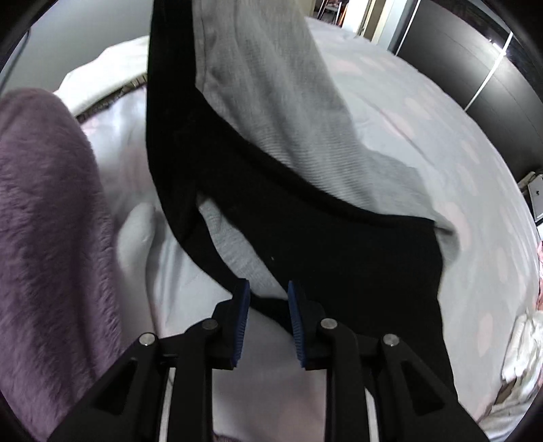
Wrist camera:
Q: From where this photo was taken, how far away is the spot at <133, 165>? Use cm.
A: ~18 cm.
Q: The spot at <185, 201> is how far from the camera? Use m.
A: ~0.16 m.
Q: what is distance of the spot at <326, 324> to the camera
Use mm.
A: ~73 mm.
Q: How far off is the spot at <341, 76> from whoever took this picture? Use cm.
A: ~28 cm.
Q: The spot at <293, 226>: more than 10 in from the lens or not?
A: No.
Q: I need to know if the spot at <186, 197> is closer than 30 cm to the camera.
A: Yes.
